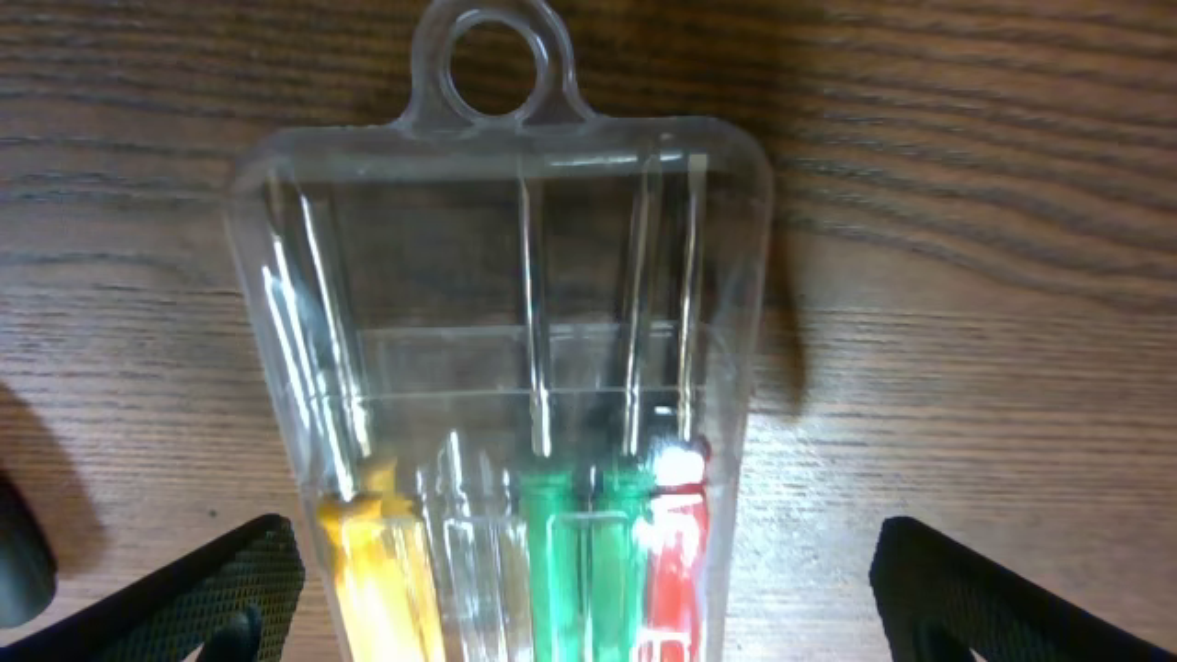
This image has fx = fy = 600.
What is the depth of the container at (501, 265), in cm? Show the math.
Actual size ≈ 8.6 cm
Opposite edges: (256, 331), (754, 331)
Size in the image = 754 - 256 = 498 px
Distance from the camera = focal length * actual size / size in the image = 600 * 8.6 / 498 = 10.4 cm
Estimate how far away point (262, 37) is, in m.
0.085
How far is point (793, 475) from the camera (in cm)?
11.9
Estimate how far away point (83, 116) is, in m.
0.088
